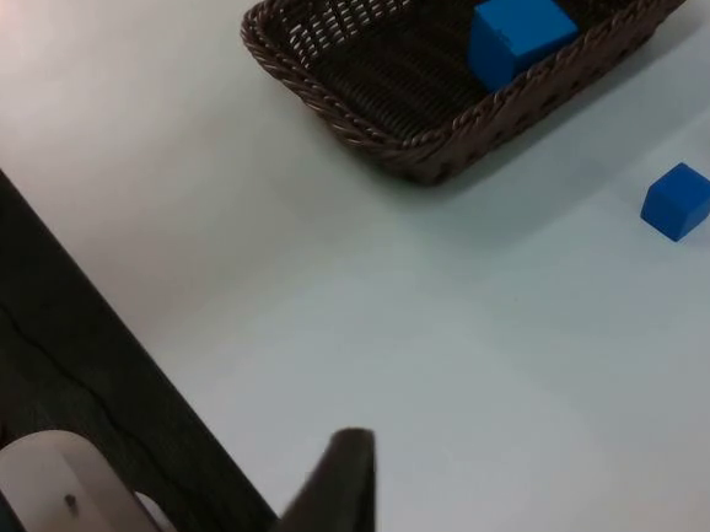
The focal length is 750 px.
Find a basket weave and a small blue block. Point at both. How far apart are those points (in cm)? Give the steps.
Basket weave: at (364, 37), depth ≈ 58.5 cm
Small blue block: at (681, 199), depth ≈ 45.2 cm
Offset across the image ≈ 24.0 cm
Depth offset = 58.5 − 45.2 = 13.3 cm
Distance = √(offset across the image² + depth offset²) = √(24.0² + 13.3²) = 27.4 cm
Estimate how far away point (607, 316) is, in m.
0.447
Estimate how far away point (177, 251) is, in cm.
49.2
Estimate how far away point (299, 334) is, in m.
0.448
